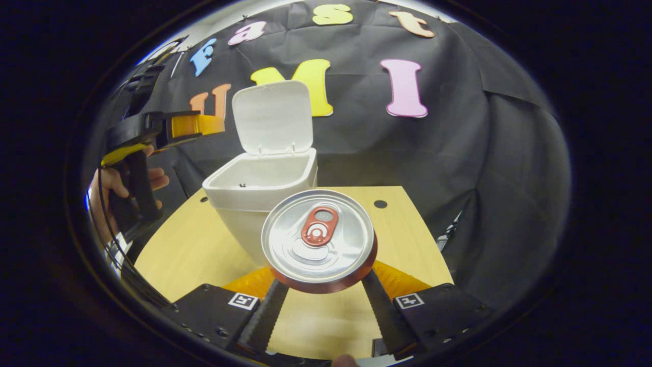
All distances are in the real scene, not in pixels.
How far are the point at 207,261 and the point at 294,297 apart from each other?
0.316 m

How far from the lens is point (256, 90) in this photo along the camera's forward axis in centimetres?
26.3

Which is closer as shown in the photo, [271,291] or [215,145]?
[271,291]

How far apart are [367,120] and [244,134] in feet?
1.441

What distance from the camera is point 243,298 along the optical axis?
0.067 meters

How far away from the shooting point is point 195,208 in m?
0.653

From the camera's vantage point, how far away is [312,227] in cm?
9.9

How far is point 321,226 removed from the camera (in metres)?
0.099

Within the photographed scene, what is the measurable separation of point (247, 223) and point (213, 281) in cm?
28.5

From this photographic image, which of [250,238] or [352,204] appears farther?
[250,238]

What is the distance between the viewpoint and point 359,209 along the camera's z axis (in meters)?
0.102

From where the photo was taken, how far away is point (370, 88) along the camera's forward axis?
0.468 meters

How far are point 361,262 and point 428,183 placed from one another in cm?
75.8

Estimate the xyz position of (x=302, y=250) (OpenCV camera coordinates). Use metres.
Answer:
(-0.012, 0.033, 0.093)

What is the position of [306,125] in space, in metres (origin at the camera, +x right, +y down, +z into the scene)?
(-0.037, -0.187, 0.338)

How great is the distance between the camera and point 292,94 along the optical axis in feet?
0.917

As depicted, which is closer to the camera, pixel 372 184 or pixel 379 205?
pixel 379 205

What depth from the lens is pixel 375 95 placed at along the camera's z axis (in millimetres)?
480

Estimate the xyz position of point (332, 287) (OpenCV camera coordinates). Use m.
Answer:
(0.005, 0.059, 0.087)

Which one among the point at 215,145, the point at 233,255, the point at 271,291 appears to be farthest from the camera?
the point at 215,145

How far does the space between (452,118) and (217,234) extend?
1.065m

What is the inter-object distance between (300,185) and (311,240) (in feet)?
0.496

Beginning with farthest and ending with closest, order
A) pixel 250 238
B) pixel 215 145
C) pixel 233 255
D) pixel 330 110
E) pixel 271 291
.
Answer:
pixel 215 145 > pixel 330 110 > pixel 233 255 > pixel 250 238 > pixel 271 291
